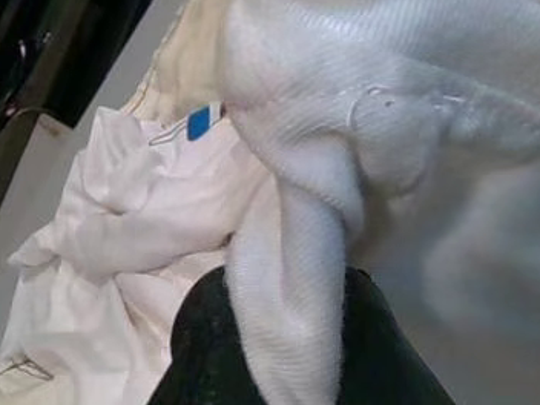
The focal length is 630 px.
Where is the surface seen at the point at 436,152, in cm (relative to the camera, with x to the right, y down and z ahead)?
(1.9, -0.6, 7.3)

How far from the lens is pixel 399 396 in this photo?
0.206 ft

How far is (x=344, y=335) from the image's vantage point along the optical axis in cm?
6.9

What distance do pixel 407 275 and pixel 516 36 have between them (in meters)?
0.039

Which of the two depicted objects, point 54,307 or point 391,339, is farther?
point 54,307

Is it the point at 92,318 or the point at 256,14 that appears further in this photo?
the point at 92,318

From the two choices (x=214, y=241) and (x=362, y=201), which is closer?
(x=362, y=201)

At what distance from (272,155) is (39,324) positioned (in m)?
0.444

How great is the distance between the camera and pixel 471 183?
0.079 m

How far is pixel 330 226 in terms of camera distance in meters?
0.067

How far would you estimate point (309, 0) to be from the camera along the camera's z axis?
0.068 metres

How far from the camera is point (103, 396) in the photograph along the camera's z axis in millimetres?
284

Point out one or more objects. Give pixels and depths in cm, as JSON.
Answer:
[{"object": "cloth", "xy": [315, 263], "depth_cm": 6.5}]

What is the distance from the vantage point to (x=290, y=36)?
6.7cm

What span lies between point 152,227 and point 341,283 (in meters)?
0.271

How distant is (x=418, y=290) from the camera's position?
9.5 cm

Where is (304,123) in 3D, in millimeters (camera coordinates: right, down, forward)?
(4, -8, 67)
